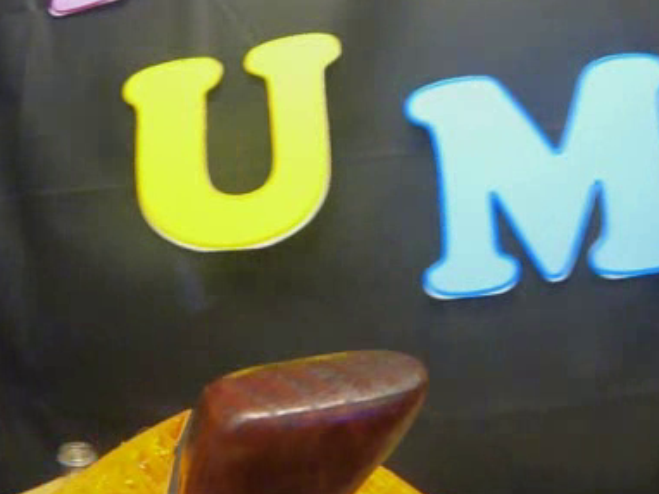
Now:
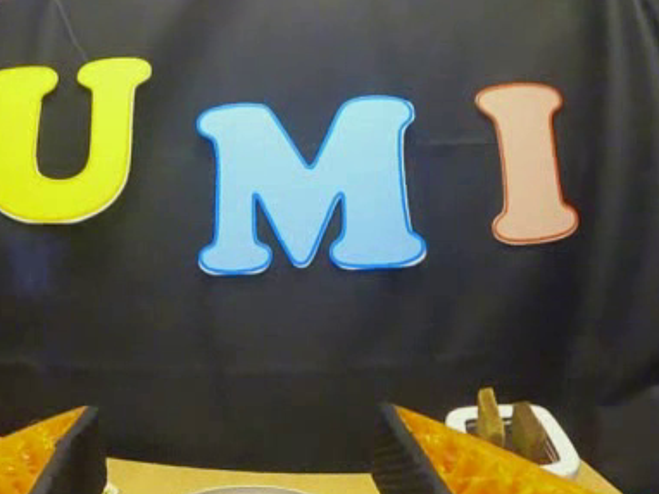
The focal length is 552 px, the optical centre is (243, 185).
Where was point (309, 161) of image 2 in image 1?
[555, 144]
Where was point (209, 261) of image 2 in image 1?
[439, 283]
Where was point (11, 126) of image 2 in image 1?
[171, 134]
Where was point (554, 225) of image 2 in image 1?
out of view
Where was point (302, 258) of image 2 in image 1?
[557, 268]
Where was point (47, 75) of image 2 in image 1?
[207, 66]
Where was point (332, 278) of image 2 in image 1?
[593, 291]
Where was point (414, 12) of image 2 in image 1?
out of view
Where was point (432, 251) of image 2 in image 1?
out of view
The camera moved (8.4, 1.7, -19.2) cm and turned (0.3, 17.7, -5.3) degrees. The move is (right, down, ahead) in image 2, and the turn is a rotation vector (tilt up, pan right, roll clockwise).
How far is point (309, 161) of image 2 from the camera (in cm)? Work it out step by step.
Same point in image 1: (555, 144)
Lens distortion: too large to triangulate
Estimated depth ≈ 88.2 cm
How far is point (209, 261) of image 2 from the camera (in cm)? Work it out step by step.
Same point in image 1: (439, 283)
Lens distortion: too large to triangulate
Estimated depth ≈ 86.0 cm
